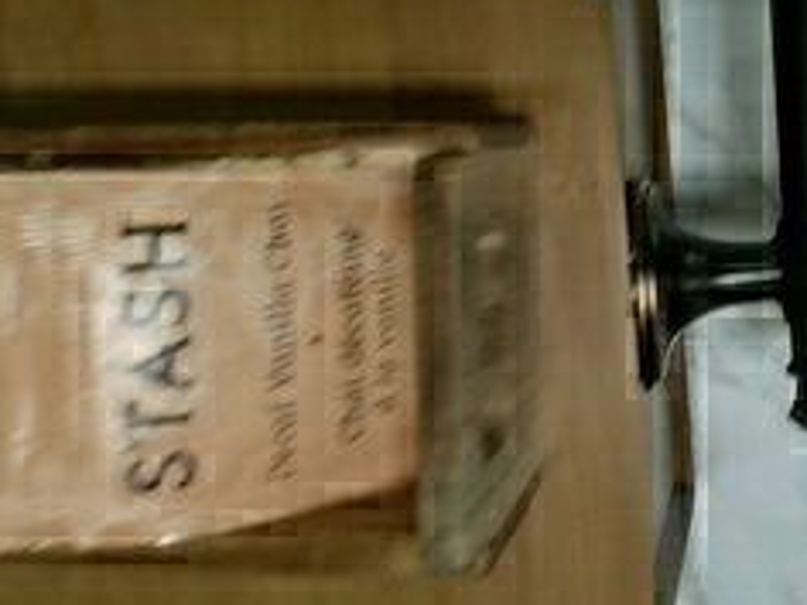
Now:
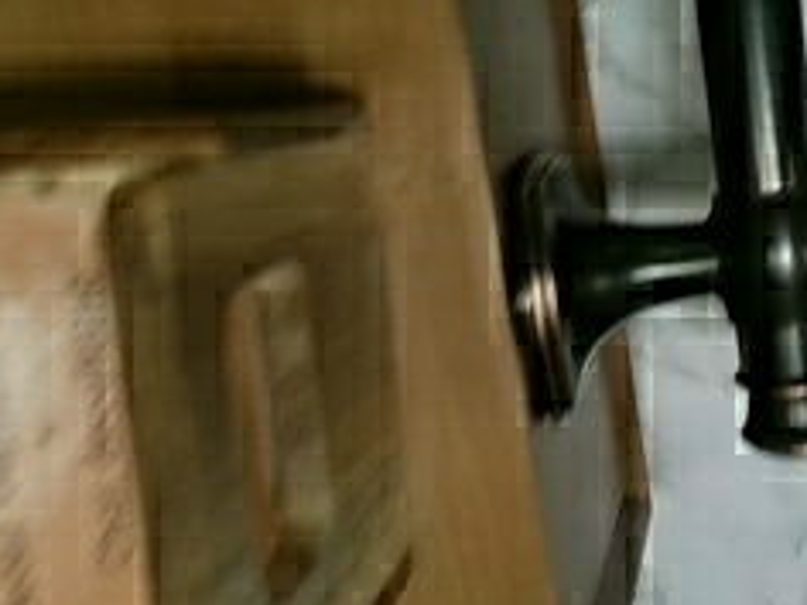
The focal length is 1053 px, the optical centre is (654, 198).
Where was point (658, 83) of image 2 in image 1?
[723, 136]
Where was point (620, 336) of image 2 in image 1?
[682, 345]
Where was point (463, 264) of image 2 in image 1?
[599, 251]
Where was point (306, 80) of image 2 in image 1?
[492, 106]
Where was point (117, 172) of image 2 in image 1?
[413, 153]
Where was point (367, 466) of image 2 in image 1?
[526, 393]
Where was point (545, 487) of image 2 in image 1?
[644, 432]
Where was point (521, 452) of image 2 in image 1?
[632, 399]
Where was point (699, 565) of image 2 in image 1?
[731, 553]
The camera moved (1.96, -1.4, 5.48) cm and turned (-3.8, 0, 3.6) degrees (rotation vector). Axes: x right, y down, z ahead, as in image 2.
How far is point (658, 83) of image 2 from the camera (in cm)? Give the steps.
In image 1: (723, 136)
Lens distortion: small
Corrected for the turn = (723, 136) rotated by (3.8, 0, -3.6) degrees = (717, 61)
Parallax in x = 717 - 658 = 59 px
Pixels from centre = 717 - 654 = 63 px
Depth = (focal length * move right - pixels from centre * move ahead) / parallax = (1053 * 1.96 - 63 * 5.48) / 59 = (2063.88 - 345.24) / 59 = 1718.64 / 59 = 29.1 cm
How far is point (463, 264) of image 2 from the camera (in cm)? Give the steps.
In image 1: (599, 251)
Lens distortion: small
Corrected for the turn = (599, 251) rotated by (3.8, 0, -3.6) degrees = (600, 185)
Parallax in x = 600 - 463 = 137 px
Pixels from centre = 600 - 654 = -54 px
Depth = (focal length * move right - pixels from centre * move ahead) / parallax = (1053 * 1.96 - (-54) * 5.48) / 137 = (2063.88 - (-295.92)) / 137 = 2359.8 / 137 = 17.2 cm
